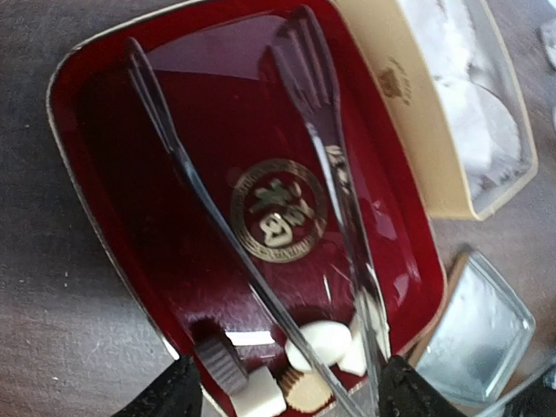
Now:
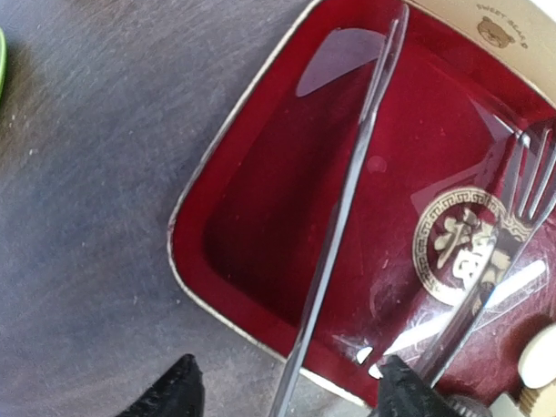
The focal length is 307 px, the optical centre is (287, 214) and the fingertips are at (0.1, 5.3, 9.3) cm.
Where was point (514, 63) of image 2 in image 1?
[394, 113]
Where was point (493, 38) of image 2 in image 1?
[388, 88]
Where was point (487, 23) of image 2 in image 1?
[390, 74]
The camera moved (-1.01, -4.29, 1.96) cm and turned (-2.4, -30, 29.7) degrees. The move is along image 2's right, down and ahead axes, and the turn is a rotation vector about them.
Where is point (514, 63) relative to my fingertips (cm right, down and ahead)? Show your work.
Same point in image 1: (394, 113)
Lens distortion: too large to triangulate
Depth by eye ≈ 11.1 cm
Right of the camera ≈ 11.3 cm
Down from the camera ≈ -7.5 cm
From the fingertips = (right, down, depth) - fingertips = (11.3, -7.5, 11.1) - (0.1, 5.3, 9.3) = (11.2, -12.8, 1.8) cm
Between the fingers? no
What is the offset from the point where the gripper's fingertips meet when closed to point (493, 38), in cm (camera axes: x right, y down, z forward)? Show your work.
Same point in image 1: (388, 88)
Lens distortion: too large to triangulate
Depth by eye ≈ 10.9 cm
Right of the camera ≈ 10.0 cm
Down from the camera ≈ -8.5 cm
From the fingertips = (right, down, depth) - fingertips = (10.0, -8.5, 10.9) - (0.1, 5.3, 9.3) = (9.9, -13.8, 1.6) cm
Between the fingers? no
